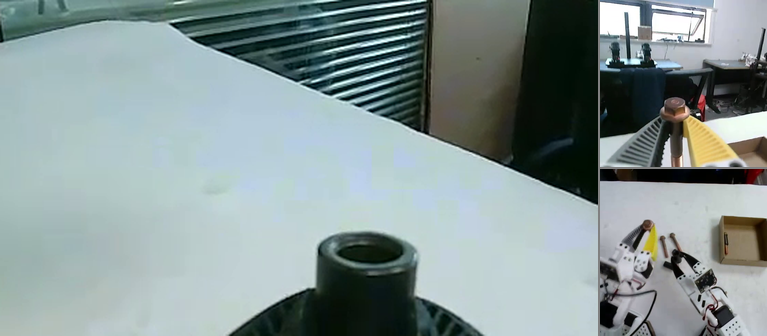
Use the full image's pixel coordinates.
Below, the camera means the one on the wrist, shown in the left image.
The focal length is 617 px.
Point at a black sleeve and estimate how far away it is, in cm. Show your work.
Pixel: (364, 328)
Edges: (302, 334), (417, 334)
Span in pixels = 417 − 302 = 115 px
True span ≈ 2.3 cm
Depth = focal length × true span / span in pixels = 617 × 2.3 / 115 = 12.3 cm
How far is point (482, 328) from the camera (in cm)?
33.0
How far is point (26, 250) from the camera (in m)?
0.333
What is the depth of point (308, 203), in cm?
41.1
